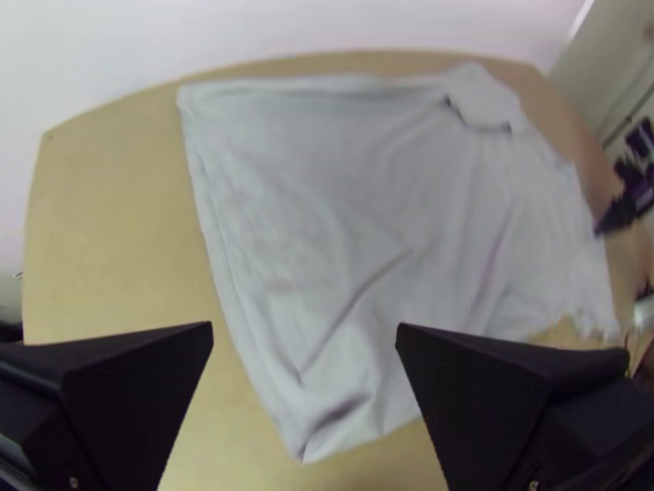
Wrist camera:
Input: Order the spot at (233, 157) and the spot at (473, 438) by distance to the camera: which is closest?
Output: spot at (473, 438)
Input: Distance of the spot at (430, 226) from the lens? [cm] Just the number.
Output: 36.1
Input: I'd like the distance from the camera to the spot at (400, 291). [cm] Just the number.
Output: 32.3
Input: Checking: how far is the spot at (532, 275) from my camera right now? [cm] Just the number.
Output: 35.6
Input: Please tell me the depth of the spot at (242, 409) as seen from the camera. [cm] Just the number.
Output: 25.1
Input: Give me the direct distance from the spot at (532, 275) to the spot at (490, 82). [cm] Just the number.
Output: 45.0
Input: Compute the depth of the spot at (490, 82) in camera coordinates. [cm] Just the number.
Output: 55.2
